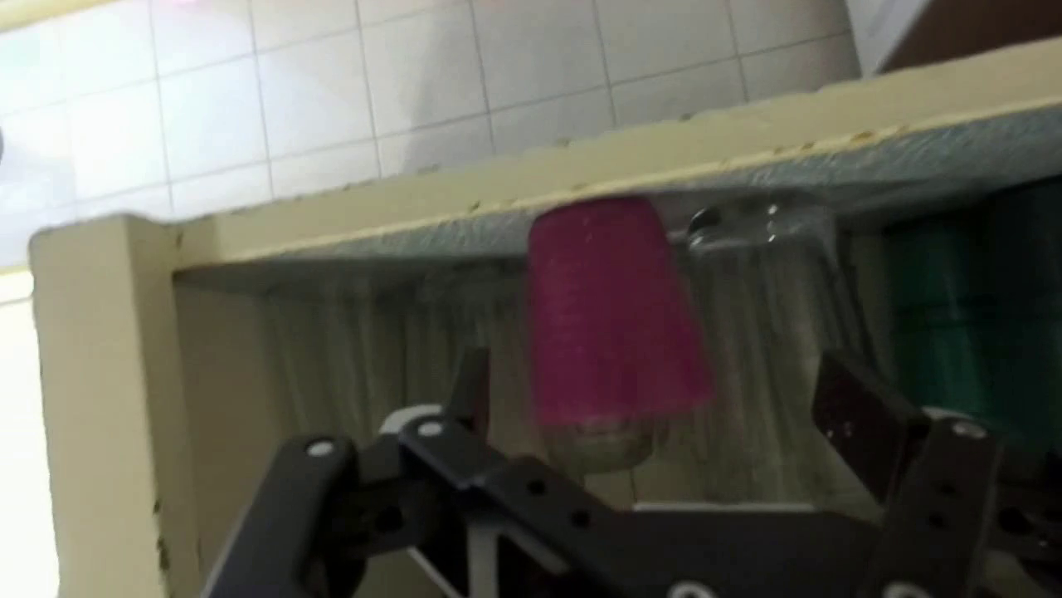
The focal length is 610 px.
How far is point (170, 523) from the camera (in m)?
0.236
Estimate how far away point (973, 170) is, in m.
0.290
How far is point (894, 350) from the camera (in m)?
0.439
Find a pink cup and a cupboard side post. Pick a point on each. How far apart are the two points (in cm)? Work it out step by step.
Pink cup: at (613, 307), depth ≈ 23.0 cm
Cupboard side post: at (99, 373), depth ≈ 23.5 cm
Difference across the image ≈ 19.9 cm
Depth difference = 23.5 − 23.0 = 0.5 cm
Total distance = √(difference across the image² + depth difference²) = √(19.9² + 0.5²) = 19.9 cm
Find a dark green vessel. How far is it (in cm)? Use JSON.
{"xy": [937, 315], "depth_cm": 41.3}
